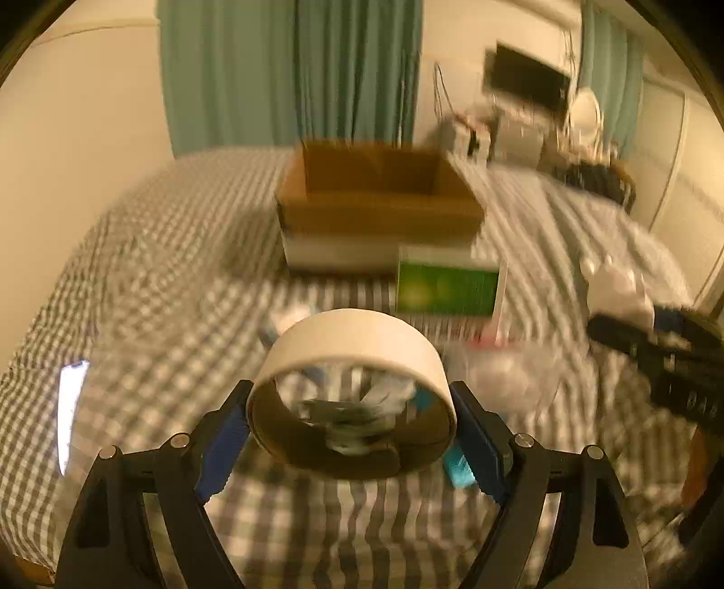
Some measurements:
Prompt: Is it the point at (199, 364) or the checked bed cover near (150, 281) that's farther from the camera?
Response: The checked bed cover near (150, 281)

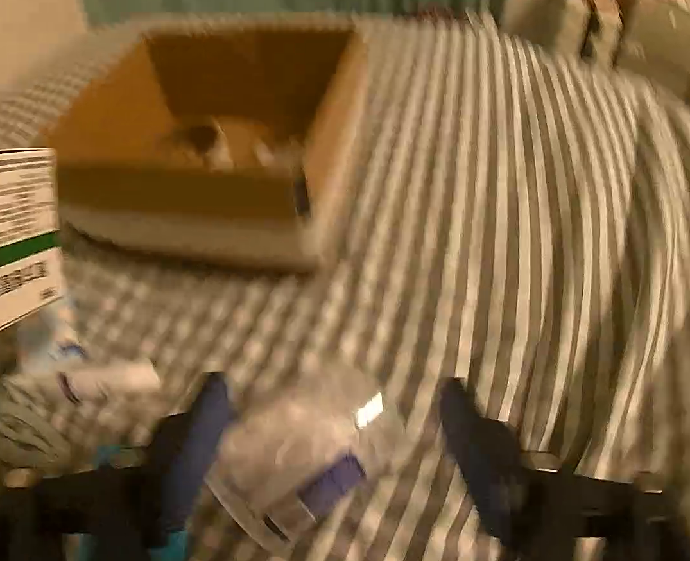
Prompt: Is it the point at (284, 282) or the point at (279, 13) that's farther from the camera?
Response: The point at (279, 13)

